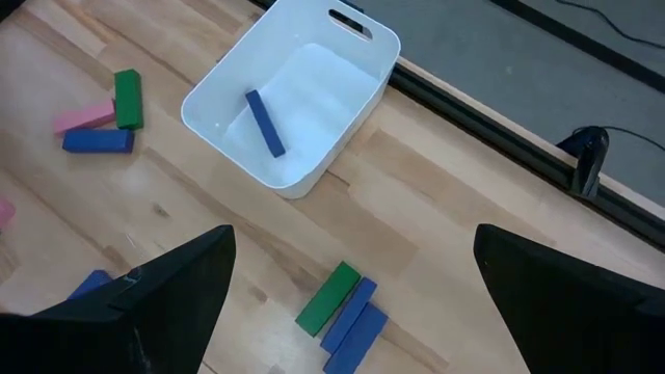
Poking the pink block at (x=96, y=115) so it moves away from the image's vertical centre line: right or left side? Right
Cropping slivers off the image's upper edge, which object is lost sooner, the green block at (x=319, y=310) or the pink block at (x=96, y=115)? The pink block
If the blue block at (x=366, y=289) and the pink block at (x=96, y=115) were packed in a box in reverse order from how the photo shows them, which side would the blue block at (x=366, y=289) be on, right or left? Left
